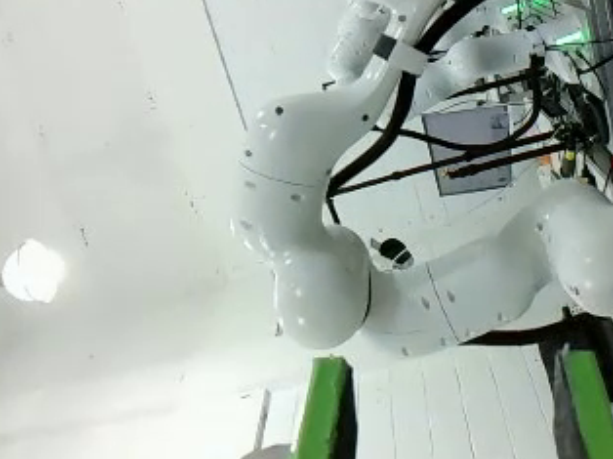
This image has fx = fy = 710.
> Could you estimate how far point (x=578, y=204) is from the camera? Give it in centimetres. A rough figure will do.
75 centimetres
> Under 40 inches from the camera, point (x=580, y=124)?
no
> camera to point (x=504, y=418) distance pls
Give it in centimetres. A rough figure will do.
299 centimetres
